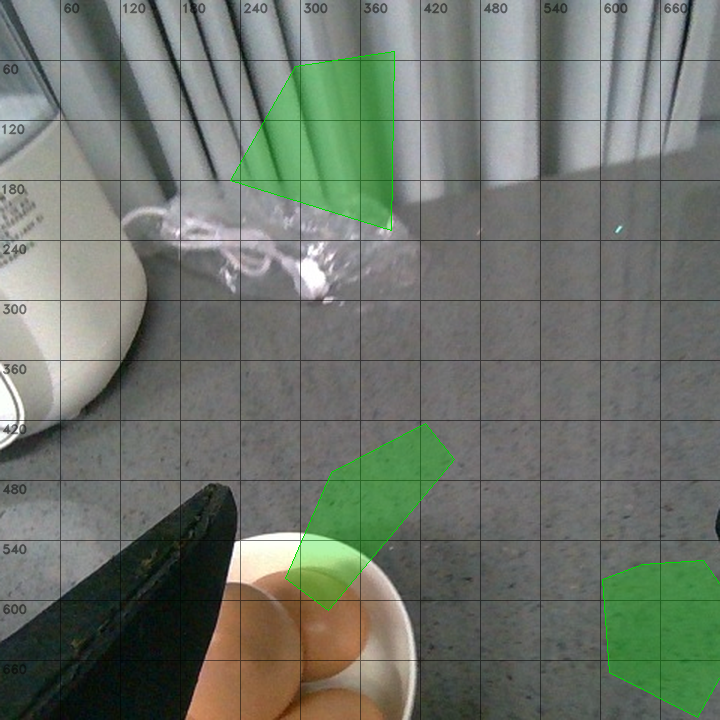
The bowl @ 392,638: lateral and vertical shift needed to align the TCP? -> left by 0.7 inches, then down by 5.2 inches
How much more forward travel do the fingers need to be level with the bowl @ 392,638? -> 2.7 inches
